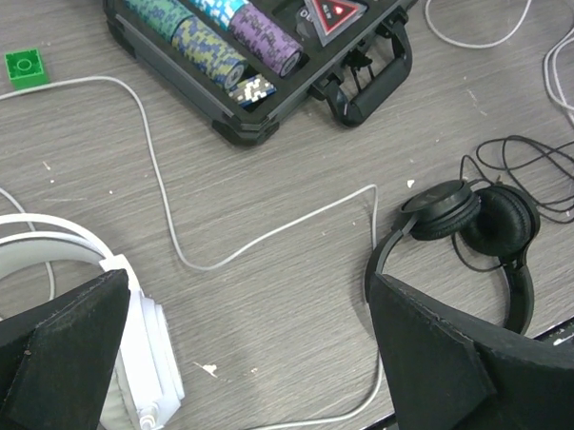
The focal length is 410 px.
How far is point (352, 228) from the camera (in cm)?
41.4
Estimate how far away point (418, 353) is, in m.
0.106
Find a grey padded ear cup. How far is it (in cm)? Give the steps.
Position in the image: (497, 235)
Edge pixels: (488, 255), (512, 192)
Span in the image = sqrt((512 - 488)^2 + (255 - 192)^2) = 67 px
Real span ≈ 6.4 cm
Depth = focal length * real span / span in the image = 410 * 6.4 / 67 = 39.2 cm
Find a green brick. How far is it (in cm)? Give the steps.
Position in the image: (24, 61)
Edge pixels: (22, 51), (30, 87)
Span in the image = sqrt((30 - 22)^2 + (87 - 51)^2) = 37 px
Real span ≈ 3.8 cm
Depth = focal length * real span / span in the image = 410 * 3.8 / 37 = 42.1 cm
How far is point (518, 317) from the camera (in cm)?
38.9
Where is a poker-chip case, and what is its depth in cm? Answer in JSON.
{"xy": [245, 123], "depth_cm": 37.7}
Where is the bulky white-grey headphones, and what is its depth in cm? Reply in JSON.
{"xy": [144, 394], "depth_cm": 25.6}
